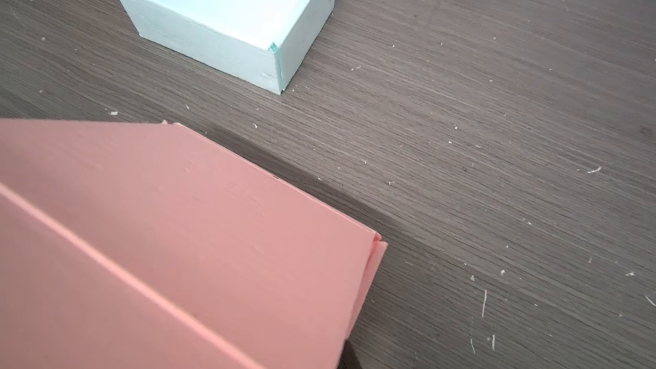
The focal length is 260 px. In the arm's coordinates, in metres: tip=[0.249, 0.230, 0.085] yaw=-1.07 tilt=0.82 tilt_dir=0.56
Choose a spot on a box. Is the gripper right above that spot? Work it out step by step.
Box: at (243, 22)
Where the gripper would land: (317, 352)
Gap right in the image ≈ -0.054 m
Gap up in the image ≈ 0.198 m
Image right, in the arm's axes = (cos(yaw), sin(yaw)) = (cos(-1.07), sin(-1.07)) = (0.480, -0.877)
Image up, in the arm's axes = (-sin(yaw), cos(yaw)) = (0.877, 0.480)
Move = gap right × image right + gap up × image up = -0.054 × (0.480, -0.877) + 0.198 × (0.877, 0.480) = (0.148, 0.142) m
New position = tip + move = (0.249, 0.230) + (0.148, 0.142) = (0.397, 0.372) m
Length of the move = √(0.148² + 0.142²) = 0.205 m
Lined up (within 0.02 m)? 0.205 ≥ 0.02, so no
